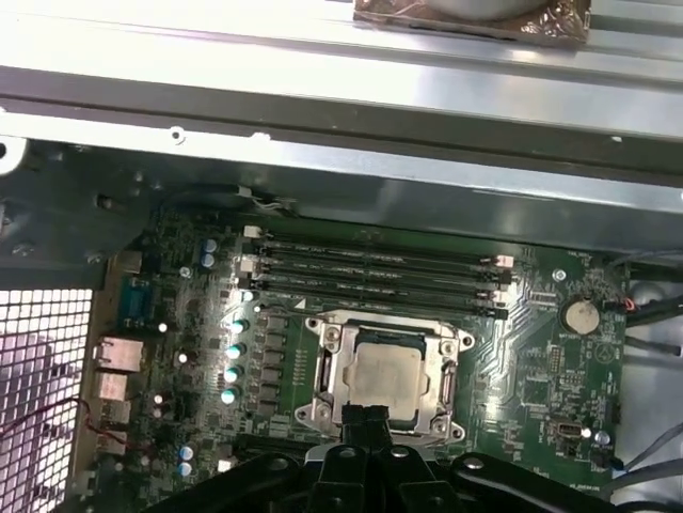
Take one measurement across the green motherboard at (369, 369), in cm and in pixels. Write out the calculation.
Real span ≈ 28.3 cm
Opposite edges: (142, 359), (619, 381)
Apparent span = √((619 − 142)² + (381 − 359)²) = 478 px
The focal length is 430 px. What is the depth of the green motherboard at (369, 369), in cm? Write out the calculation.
Depth = focal length × real span / apparent span = 430 × 28.3 / 478 = 25.5 cm
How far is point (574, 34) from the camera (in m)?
0.281
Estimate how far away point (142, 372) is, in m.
0.236
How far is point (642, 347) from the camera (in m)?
0.269
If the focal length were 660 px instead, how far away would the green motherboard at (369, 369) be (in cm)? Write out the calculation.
Depth = focal length × real span / apparent span = 660 × 28.3 / 478 = 39.1 cm
